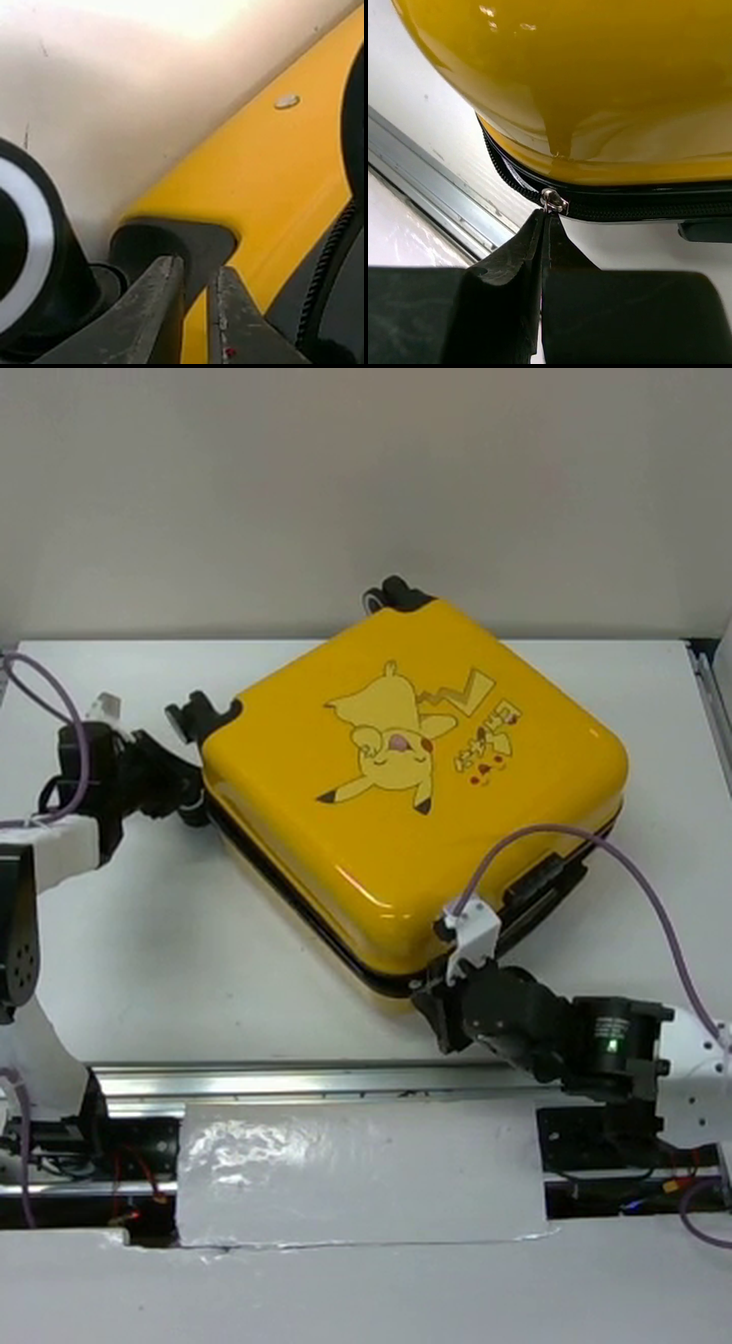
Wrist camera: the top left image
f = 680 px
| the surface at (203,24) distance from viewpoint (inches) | 10.8 |
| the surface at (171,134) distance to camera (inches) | 10.4 |
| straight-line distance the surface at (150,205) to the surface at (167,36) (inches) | 2.8 |
